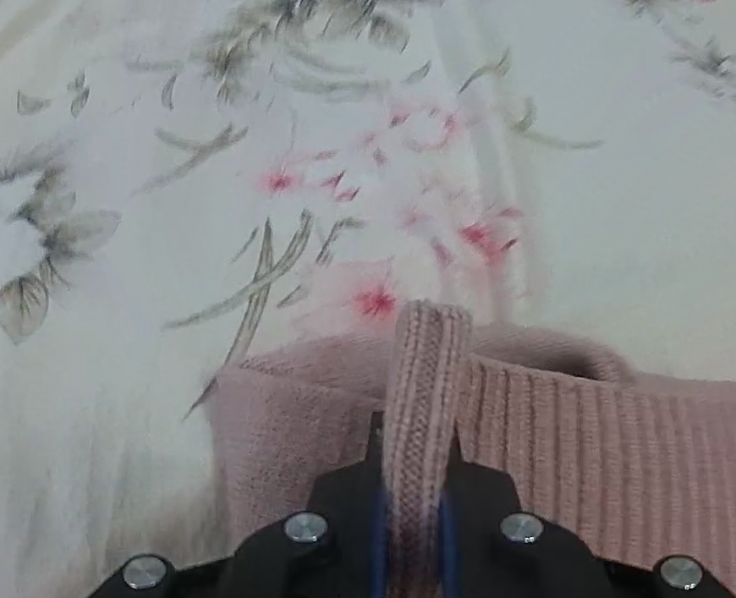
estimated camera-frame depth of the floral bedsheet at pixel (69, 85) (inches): 10.4
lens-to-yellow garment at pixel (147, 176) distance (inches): yellow garment not visible
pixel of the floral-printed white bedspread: (154, 154)
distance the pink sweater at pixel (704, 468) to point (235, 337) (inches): 7.0
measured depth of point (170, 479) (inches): 6.2
